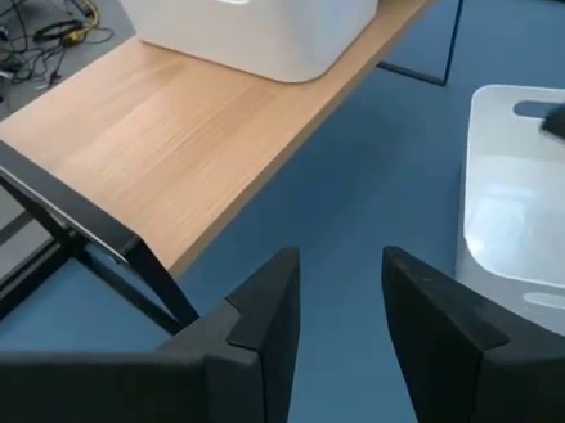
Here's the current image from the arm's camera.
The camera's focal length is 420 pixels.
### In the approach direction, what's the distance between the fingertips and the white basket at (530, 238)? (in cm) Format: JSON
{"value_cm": 22.7}

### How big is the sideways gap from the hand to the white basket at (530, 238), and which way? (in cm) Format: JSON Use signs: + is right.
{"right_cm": 18.7}

